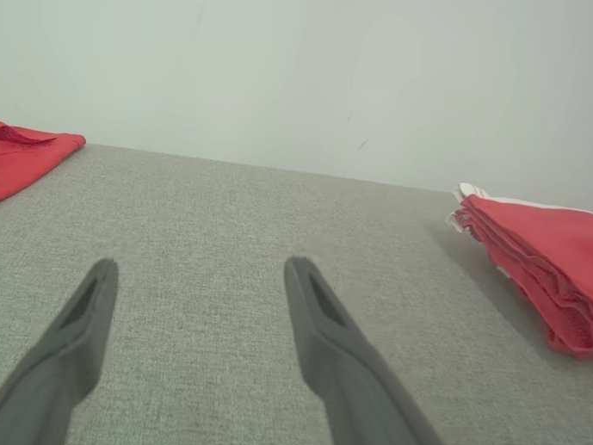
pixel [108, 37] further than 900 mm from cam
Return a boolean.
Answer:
False
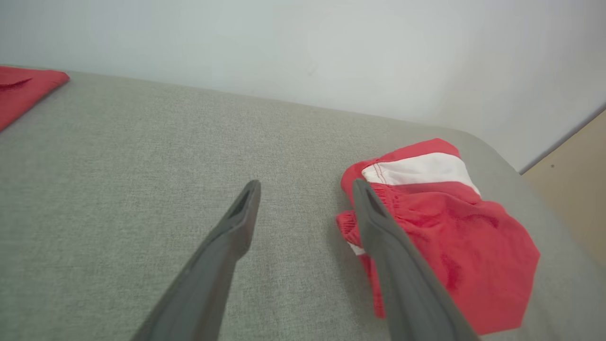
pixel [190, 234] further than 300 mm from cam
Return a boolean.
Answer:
False
